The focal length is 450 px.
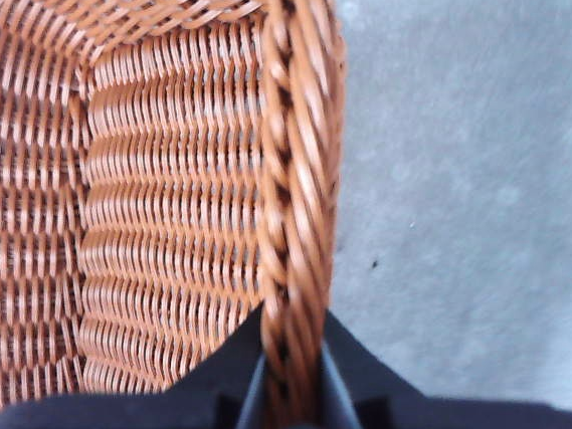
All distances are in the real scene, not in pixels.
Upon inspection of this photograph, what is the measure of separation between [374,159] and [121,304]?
0.564ft

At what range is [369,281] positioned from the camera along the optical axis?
0.28 metres

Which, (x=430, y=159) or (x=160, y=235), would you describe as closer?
(x=160, y=235)

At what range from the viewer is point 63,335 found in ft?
0.75

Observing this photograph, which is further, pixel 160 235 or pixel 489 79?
pixel 489 79

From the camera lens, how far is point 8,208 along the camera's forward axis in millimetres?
213

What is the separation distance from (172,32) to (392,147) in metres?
0.15

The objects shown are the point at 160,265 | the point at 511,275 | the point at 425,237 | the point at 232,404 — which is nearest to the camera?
the point at 232,404

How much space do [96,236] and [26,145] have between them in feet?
0.17

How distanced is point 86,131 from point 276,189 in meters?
0.18

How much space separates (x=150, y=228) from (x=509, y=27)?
23.8 cm

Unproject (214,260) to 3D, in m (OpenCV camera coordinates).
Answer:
(-0.028, 0.018, 0.181)

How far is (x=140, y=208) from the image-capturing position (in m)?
0.21

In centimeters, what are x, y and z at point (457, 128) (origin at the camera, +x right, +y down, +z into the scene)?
(10.4, -5.2, 27.2)

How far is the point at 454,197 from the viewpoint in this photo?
0.27m

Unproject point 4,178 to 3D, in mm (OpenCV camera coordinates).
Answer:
(-129, -17, 212)

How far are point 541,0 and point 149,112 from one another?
0.24 meters

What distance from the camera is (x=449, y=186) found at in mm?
268

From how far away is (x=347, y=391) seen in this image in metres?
0.08

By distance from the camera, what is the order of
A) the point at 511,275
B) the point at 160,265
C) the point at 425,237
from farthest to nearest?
the point at 425,237 → the point at 511,275 → the point at 160,265

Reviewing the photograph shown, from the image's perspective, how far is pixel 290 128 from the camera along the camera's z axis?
0.294 ft

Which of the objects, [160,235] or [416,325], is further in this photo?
[416,325]

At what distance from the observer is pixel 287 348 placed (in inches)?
3.57
